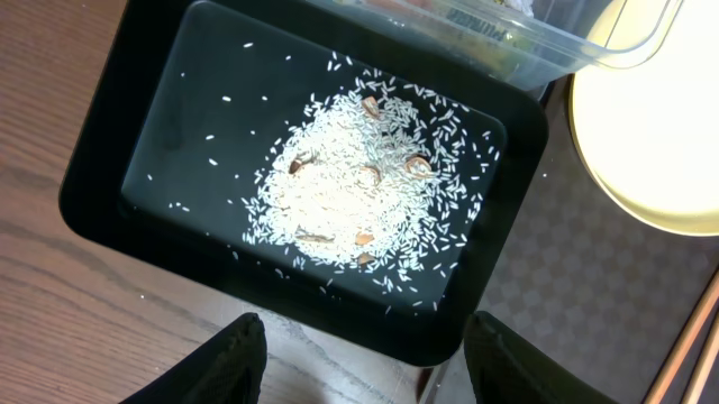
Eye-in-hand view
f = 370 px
The fingertips would draw level with the shallow black rectangular tray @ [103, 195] after a forward move of 157 mm.
Relative to the gripper, the shallow black rectangular tray is on the left.
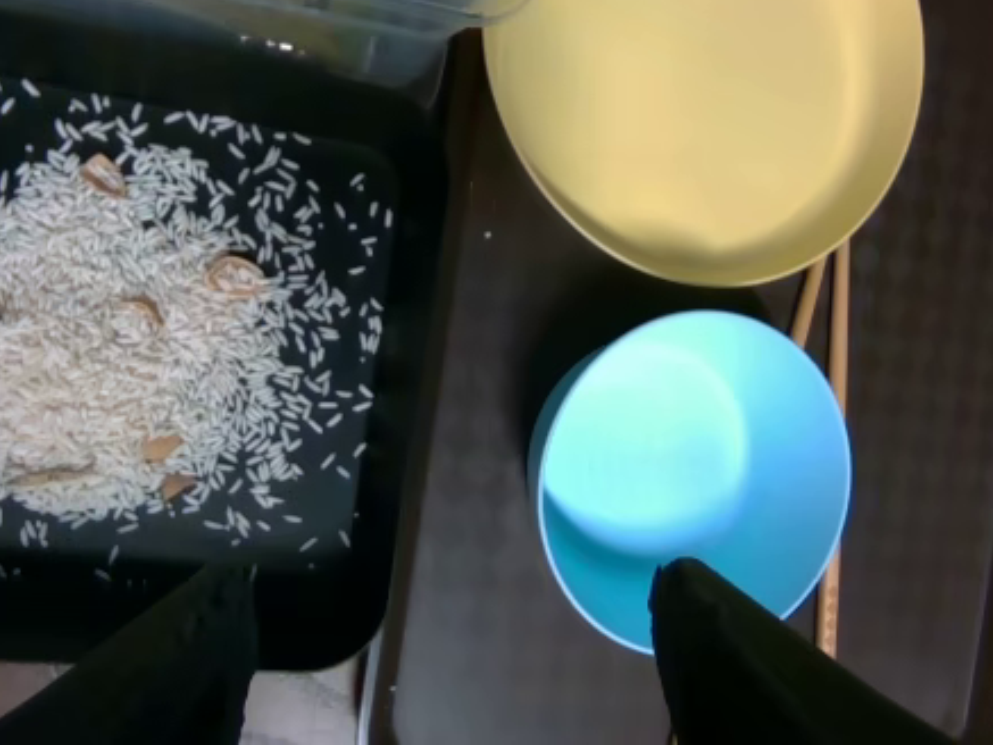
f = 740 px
The fingertips would draw level with the light blue round bowl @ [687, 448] after a forward move of 179 mm.
Relative to the gripper, the light blue round bowl is on the right.
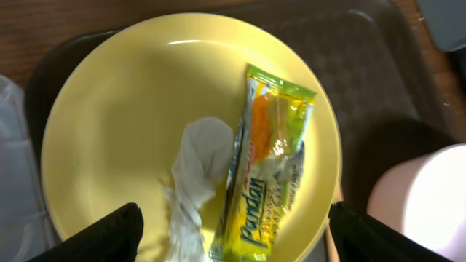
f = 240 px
The fingertips would draw level with the white tissue after a forward move of 45 mm.
Relative to the gripper, the white tissue is on the left.
